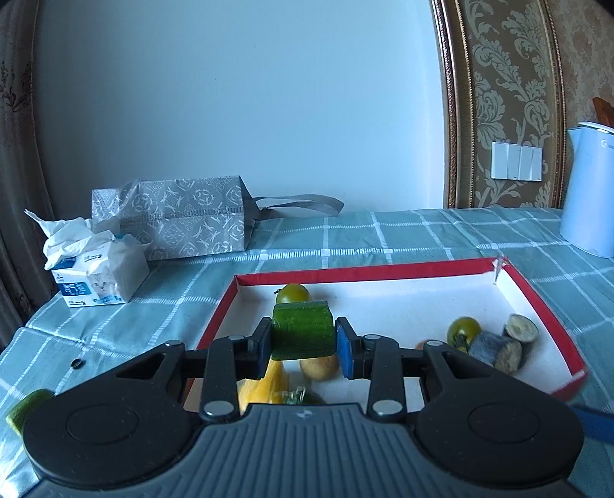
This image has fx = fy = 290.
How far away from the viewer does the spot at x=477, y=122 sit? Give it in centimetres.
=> 52.0
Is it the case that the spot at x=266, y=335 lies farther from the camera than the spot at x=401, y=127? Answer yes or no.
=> No.
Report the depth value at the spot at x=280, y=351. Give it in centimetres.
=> 13.6
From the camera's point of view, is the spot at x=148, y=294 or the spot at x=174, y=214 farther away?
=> spot at x=174, y=214
